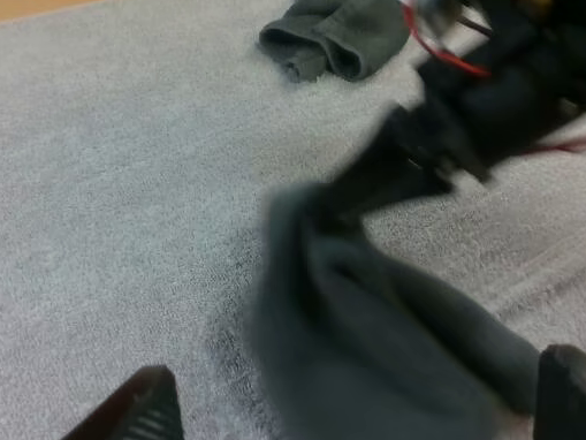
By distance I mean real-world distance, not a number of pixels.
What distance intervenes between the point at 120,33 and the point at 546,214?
333mm

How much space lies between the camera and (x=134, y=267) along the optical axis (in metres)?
0.407

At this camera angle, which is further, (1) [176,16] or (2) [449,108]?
(1) [176,16]

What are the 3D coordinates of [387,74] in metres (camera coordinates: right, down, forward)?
(0.077, -0.118, 0.567)

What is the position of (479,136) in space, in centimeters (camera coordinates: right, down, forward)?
(7.7, -3.5, 28.9)

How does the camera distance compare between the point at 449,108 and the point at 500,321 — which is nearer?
the point at 449,108

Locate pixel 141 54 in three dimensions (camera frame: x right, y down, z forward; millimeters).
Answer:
(-107, -117, 503)

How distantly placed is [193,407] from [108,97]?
8.71 inches

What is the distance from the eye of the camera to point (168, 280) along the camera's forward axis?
40.7cm

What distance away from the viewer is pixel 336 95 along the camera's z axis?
0.534 meters

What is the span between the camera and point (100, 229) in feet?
1.369

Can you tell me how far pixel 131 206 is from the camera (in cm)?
43.1

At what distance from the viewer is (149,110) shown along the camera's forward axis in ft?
1.566

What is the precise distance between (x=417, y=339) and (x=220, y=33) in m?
0.288

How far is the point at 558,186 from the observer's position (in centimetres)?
52.5

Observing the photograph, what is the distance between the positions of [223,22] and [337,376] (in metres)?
0.299

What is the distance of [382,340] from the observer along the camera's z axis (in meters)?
0.375

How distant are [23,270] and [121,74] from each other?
16.3cm

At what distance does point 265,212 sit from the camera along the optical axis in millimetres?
450

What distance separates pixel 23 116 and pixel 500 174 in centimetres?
33.3

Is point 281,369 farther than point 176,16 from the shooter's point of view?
No
